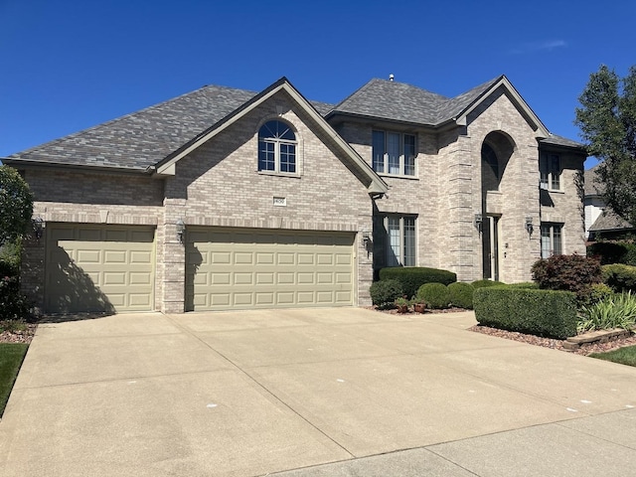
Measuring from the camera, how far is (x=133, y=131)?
1592cm

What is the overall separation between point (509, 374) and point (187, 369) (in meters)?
5.00

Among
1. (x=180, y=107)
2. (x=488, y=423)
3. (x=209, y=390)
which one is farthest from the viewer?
(x=180, y=107)

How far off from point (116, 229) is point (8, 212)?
320 centimetres

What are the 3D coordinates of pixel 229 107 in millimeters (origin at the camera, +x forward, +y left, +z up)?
(18703, 3319, 4876)

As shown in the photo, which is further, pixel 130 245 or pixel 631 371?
pixel 130 245

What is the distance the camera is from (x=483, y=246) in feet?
66.9

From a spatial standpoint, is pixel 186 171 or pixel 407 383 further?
pixel 186 171

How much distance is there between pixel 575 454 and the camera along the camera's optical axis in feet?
15.4

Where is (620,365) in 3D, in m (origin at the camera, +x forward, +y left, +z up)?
(8.77, -5.30, -2.22)

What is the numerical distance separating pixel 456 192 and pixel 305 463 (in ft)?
52.7

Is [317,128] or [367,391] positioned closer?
[367,391]

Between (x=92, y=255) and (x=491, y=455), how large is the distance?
39.8 ft

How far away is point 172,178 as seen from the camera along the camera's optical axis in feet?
46.2

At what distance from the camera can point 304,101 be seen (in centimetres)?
1548

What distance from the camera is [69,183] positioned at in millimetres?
13688

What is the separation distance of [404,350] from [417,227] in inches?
417

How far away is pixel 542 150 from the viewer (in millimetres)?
22344

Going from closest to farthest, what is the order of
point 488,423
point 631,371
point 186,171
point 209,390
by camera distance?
point 488,423 < point 209,390 < point 631,371 < point 186,171

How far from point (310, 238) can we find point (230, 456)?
1178cm

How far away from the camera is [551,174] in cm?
2269

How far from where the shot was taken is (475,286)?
1744 centimetres

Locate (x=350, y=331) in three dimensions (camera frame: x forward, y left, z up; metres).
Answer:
(11.56, -0.75, -2.14)
